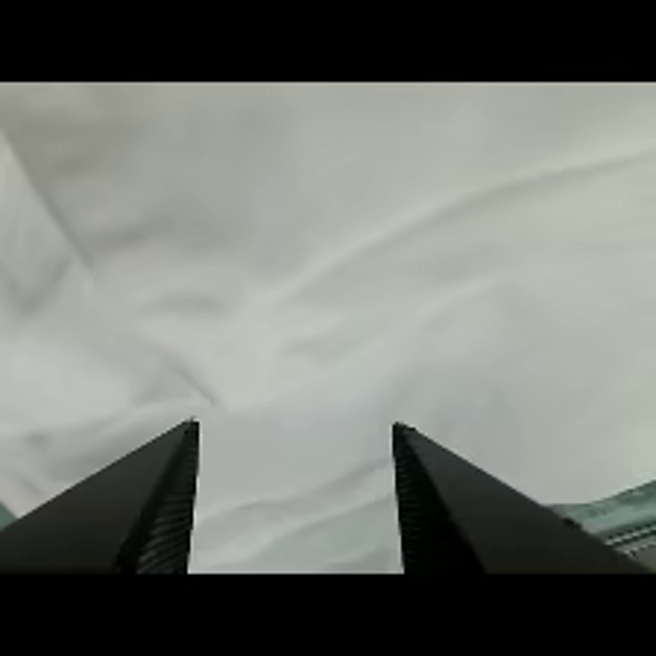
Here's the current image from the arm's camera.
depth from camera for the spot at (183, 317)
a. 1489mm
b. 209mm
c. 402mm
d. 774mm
b
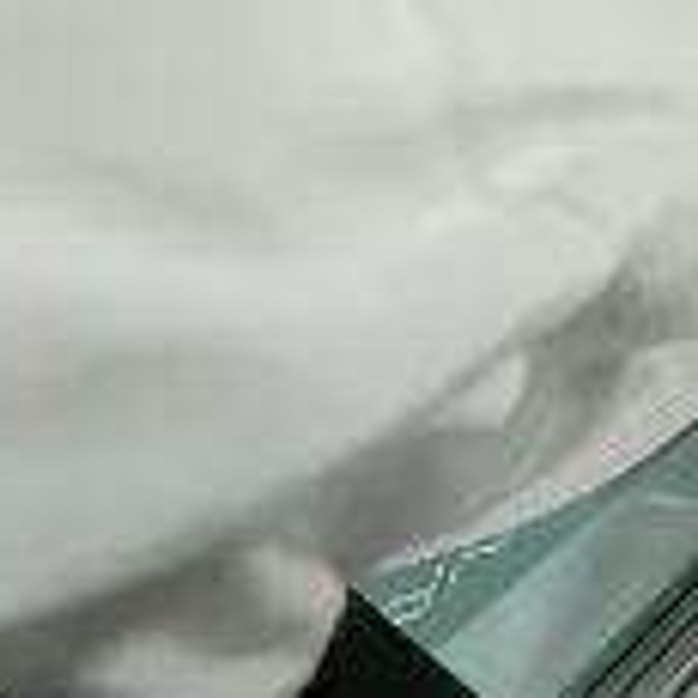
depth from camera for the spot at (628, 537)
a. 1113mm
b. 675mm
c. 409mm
c
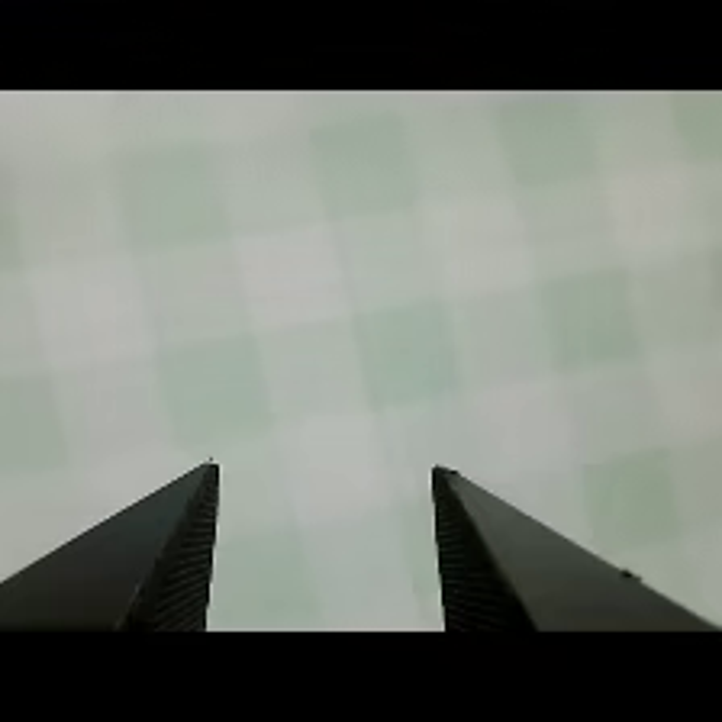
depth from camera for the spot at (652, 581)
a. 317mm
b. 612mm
a
